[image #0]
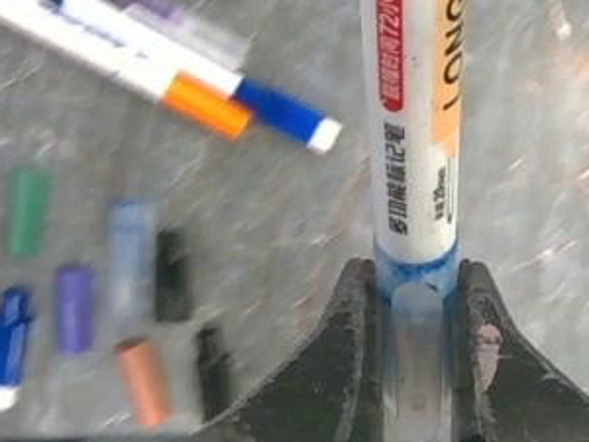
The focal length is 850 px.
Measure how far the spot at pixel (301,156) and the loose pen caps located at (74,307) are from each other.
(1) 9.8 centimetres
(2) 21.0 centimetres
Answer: 1
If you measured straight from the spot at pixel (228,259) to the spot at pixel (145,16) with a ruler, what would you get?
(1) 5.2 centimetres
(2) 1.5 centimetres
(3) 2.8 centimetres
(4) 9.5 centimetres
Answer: 4
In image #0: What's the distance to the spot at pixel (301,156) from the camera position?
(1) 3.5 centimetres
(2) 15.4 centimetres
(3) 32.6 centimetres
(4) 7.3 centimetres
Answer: 3
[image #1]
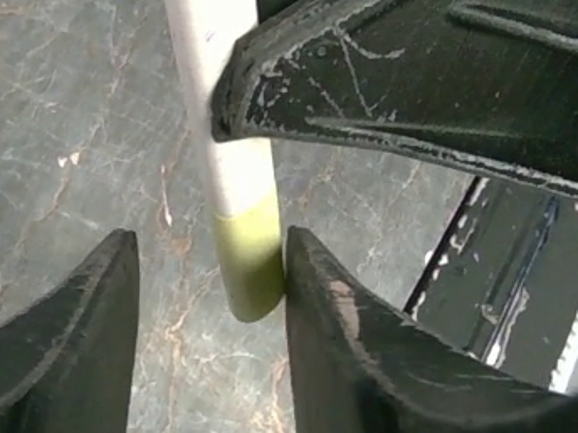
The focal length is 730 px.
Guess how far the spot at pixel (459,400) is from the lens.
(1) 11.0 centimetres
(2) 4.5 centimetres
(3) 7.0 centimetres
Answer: 3
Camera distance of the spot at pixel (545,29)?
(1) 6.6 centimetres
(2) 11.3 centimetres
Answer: 2
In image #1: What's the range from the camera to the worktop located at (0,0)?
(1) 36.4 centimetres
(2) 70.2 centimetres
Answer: 1
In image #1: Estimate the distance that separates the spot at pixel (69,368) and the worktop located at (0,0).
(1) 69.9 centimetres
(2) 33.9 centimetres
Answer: 2
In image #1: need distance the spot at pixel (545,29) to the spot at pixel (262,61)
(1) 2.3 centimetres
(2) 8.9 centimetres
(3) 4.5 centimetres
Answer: 3
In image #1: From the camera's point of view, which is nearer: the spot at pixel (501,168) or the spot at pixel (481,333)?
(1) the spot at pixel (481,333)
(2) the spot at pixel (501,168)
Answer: 2
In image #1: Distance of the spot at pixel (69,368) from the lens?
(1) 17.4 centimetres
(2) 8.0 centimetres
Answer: 2
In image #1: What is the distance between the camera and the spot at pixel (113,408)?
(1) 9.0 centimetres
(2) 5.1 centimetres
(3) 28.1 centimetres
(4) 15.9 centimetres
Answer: 1
